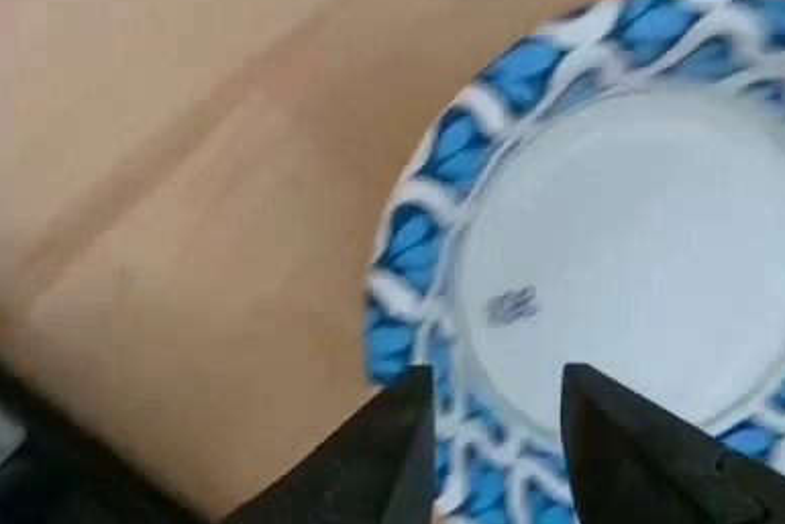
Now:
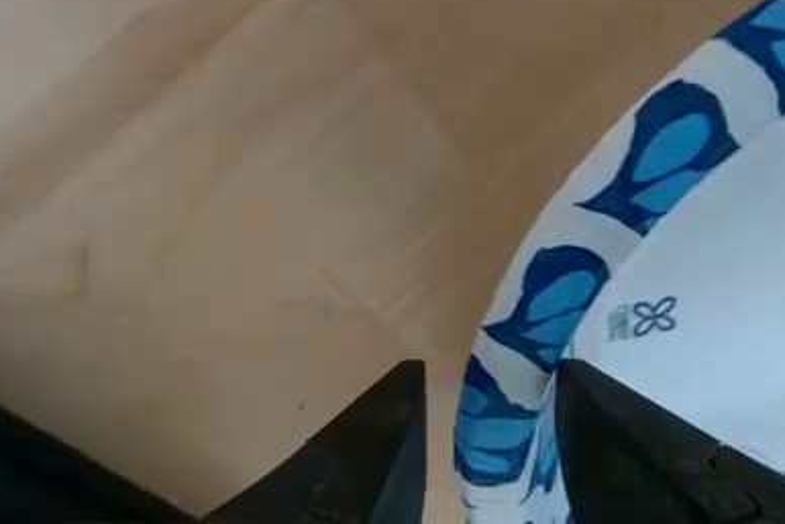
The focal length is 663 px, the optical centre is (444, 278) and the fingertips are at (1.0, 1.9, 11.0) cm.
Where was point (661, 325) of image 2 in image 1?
[528, 310]
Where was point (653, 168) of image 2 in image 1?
[447, 150]
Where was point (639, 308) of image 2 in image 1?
[508, 297]
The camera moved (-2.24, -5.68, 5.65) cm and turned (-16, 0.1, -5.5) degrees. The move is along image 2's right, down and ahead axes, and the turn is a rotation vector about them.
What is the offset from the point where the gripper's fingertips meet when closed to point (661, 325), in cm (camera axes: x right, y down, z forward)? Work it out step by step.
In image 1: (528, 310)
Lens distortion: small
Without the rotation = (528, 310) rotated by (16, -0.1, 5.5) degrees = (534, 131)
Disparity in y = 131 - 325 = -194 px
Pixels from centre = 131 - 278 = -147 px
Depth = (focal length × move down - pixels from centre × move ahead) / disparity = (663 × (-5.68) - (-147) × 5.65) / (-194) = (-3765.84 - (-830.55)) / (-194) = -2935.29 / (-194) = 15.1 cm
Right of the camera = (x - centre x) × depth / focal length = (661 - 444) × 15.1 / 663 = 4.9 cm
Down from the camera = (y - centre y) × depth / focal length = (325 - 278) × 15.1 / 663 = 1.1 cm
From the fingertips = (right, down, depth) - fingertips = (4.9, 1.1, 15.1) - (1.0, 1.9, 11.0) = (3.9, -0.8, 4.1) cm
If I closed now, would that point be between the fingertips? no
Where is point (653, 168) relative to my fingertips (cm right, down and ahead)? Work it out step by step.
In image 1: (447, 150)
Lens distortion: small
Without the rotation = (447, 150) rotated by (16, -0.1, 5.5) degrees = (469, -57)
Disparity in y = -57 - 168 = -225 px
Pixels from centre = -57 - 278 = -335 px
Depth = (focal length × move down - pixels from centre × move ahead) / disparity = (663 × (-5.68) - (-335) × 5.65) / (-225) = (-3765.84 - (-1892.75)) / (-225) = -1873.09 / (-225) = 8.3 cm
Right of the camera = (x - centre x) × depth / focal length = (653 - 444) × 8.3 / 663 = 2.6 cm
Down from the camera = (y - centre y) × depth / focal length = (168 - 278) × 8.3 / 663 = -1.4 cm
From the fingertips = (right, down, depth) - fingertips = (2.6, -1.4, 8.3) - (1.0, 1.9, 11.0) = (1.6, -3.3, -2.7) cm
If I closed now, would that point be between the fingertips? no
